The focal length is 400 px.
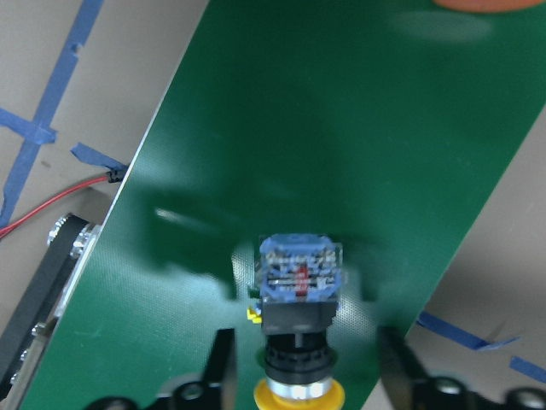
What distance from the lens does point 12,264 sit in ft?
0.80

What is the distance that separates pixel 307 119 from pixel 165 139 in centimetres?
6.0

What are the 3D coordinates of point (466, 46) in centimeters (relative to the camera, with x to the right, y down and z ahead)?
(8.0, -6.7, 16.6)

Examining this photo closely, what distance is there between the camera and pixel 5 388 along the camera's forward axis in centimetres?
19.4

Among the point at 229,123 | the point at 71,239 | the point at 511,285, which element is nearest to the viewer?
the point at 229,123

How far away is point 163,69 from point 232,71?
0.09m

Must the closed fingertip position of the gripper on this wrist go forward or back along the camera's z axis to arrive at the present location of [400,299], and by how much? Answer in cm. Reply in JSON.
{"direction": "forward", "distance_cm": 2.6}

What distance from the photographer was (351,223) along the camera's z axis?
6.99 inches

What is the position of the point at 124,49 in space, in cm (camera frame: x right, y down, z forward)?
(-8.5, -8.9, 22.4)

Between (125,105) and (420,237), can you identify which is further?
(125,105)

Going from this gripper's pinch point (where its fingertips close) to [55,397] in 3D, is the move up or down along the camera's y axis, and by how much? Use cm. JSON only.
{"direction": "down", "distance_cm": 3.2}

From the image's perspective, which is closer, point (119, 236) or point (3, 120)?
point (119, 236)

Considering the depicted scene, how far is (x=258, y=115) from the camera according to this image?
165mm

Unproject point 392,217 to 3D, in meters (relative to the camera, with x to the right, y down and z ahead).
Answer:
(0.052, 0.005, 0.178)

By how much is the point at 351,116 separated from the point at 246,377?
0.428ft

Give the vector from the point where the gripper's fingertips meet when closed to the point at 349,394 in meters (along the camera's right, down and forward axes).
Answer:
(0.024, 0.034, 0.033)

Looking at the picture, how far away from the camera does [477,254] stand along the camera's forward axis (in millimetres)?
267

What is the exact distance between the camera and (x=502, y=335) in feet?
0.92

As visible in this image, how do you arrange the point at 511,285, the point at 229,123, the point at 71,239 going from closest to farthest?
1. the point at 229,123
2. the point at 71,239
3. the point at 511,285

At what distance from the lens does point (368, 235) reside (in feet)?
0.59

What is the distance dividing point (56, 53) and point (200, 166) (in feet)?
0.41

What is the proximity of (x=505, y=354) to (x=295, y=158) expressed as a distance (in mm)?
233

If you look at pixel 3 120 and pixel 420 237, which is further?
pixel 3 120

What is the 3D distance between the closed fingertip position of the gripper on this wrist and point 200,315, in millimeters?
52

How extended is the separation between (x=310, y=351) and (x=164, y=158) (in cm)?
9.7

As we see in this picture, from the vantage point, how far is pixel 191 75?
0.16 metres

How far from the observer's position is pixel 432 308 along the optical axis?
27.2 cm
